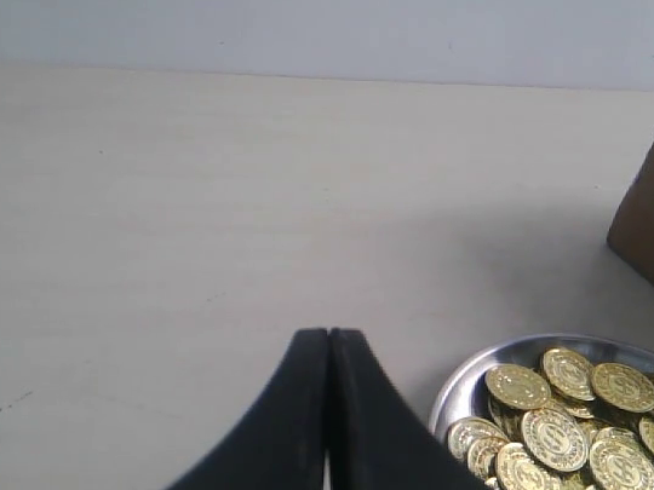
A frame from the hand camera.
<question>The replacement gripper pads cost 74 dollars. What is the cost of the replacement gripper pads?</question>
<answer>The replacement gripper pads cost 74 dollars.</answer>
<question>Looking from the camera, how much further away is pixel (535, 479) than pixel (303, 474)? In cm, please.</question>
<answer>22.0cm</answer>
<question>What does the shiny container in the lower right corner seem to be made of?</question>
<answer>Silvery metal</answer>
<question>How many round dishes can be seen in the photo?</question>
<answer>Just one</answer>
<question>Farther one, the plate at (460, 378) or pixel (69, 276)?</question>
<answer>pixel (69, 276)</answer>
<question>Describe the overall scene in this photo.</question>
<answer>A pale, mostly empty tabletop fills most of the view, with a shiny round dish full of gold-coloured coins at the lower right. Part of a brown object shows at the right edge, casting a soft shadow. Dark gripper fingers reach in from the bottom.</answer>
<question>Tell me the distance between the camera and pixel (32, 287). In cm, please.</question>
<answer>37.7cm</answer>
<question>how far away is pixel (481, 333) from the camera in this shot
In cm, please.</question>
<answer>37.6cm</answer>
